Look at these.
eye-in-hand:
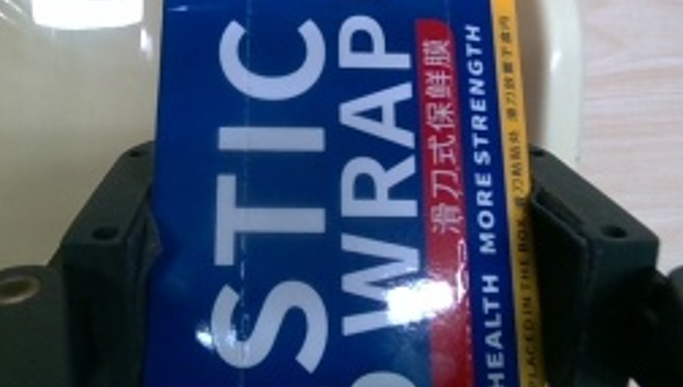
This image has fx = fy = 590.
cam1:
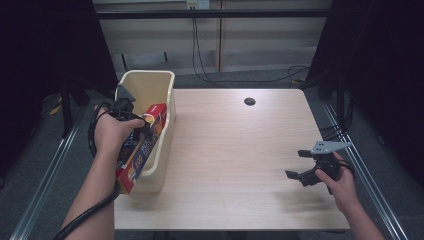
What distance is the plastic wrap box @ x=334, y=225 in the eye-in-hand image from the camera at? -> Around 0.083 metres
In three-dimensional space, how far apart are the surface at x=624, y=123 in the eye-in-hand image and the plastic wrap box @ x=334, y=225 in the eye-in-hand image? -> Around 0.291 metres
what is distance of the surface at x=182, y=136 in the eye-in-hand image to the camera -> Around 0.081 metres
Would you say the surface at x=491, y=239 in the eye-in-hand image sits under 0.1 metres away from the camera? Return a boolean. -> True
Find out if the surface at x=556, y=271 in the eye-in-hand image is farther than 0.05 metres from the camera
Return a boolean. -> True
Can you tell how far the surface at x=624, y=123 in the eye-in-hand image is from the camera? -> Around 0.329 metres
